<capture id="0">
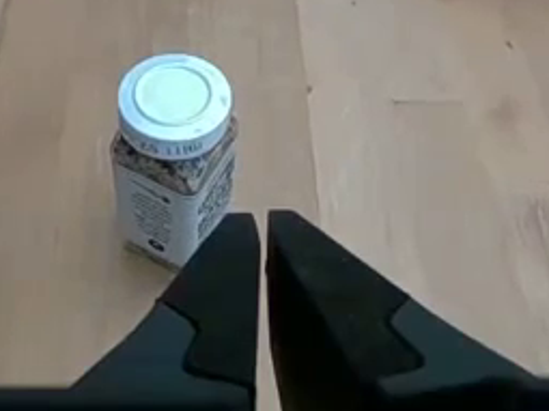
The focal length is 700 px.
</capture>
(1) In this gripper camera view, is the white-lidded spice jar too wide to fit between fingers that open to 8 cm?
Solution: No
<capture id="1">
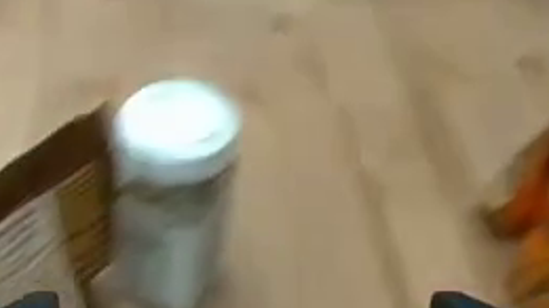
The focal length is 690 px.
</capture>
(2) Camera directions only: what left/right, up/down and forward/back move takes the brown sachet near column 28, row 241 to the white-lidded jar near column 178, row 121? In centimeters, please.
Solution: Right 5.1 cm, up 4.4 cm, forward 2.2 cm
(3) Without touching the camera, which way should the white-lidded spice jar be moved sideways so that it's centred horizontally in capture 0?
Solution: Right
